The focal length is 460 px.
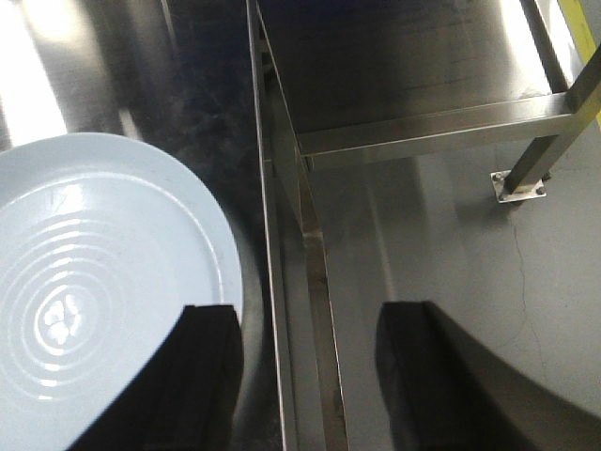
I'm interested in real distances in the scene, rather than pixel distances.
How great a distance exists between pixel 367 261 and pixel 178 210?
830 millimetres

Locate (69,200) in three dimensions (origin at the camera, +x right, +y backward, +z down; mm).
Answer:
(-122, -249, -5)

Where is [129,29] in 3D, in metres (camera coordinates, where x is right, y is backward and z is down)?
(-0.108, -0.296, -0.112)

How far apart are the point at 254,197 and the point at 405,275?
2.696 ft

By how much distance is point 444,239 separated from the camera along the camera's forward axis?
3.370 feet

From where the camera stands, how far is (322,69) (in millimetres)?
778

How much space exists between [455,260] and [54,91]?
88.3 centimetres

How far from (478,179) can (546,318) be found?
0.320m

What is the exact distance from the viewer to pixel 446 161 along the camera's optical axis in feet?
3.591

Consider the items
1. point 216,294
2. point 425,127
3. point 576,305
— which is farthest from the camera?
point 576,305

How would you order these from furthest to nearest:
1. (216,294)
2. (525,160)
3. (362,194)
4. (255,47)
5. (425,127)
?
(362,194)
(525,160)
(425,127)
(255,47)
(216,294)

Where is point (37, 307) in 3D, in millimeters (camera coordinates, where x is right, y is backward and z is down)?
(-130, -231, 48)

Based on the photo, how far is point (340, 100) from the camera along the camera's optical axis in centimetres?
74.6

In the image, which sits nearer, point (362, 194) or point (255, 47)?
point (255, 47)

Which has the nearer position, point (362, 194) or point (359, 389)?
point (359, 389)

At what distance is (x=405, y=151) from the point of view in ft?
2.319

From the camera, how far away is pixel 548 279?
0.966m

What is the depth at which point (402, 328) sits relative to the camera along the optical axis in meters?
0.100

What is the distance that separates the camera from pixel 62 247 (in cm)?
24.1

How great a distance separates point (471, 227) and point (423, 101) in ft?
1.344

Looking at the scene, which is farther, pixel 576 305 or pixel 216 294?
pixel 576 305

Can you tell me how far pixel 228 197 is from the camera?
24.2 cm
